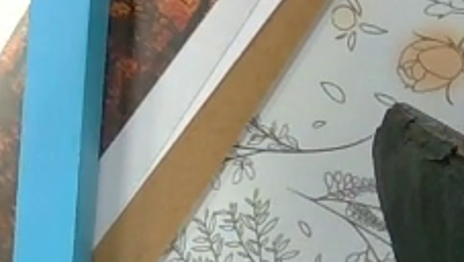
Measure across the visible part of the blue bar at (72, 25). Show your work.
Actual span ≈ 2.3 cm
Edges: (29, 23), (105, 28)
Apparent span = sqrt((105 - 29)^2 + (28 - 23)^2) = 76 px
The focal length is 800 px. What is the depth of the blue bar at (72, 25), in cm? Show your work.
Depth = focal length * actual span / apparent span = 800 * 2.3 / 76 = 24.2 cm
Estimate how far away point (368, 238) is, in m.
0.251
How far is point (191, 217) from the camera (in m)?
0.264
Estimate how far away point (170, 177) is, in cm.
26.0
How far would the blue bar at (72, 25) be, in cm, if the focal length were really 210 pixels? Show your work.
Depth = focal length * actual span / apparent span = 210 * 2.3 / 76 = 6.4 cm
